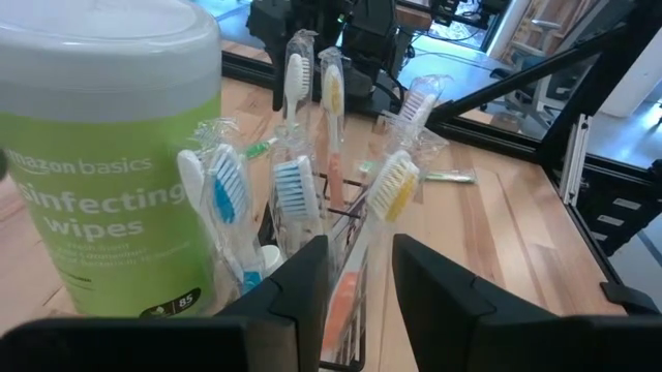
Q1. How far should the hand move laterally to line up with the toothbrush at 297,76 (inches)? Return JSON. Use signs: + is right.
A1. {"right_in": -1.4}

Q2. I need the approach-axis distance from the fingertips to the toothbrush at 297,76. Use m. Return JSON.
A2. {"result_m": 0.149}

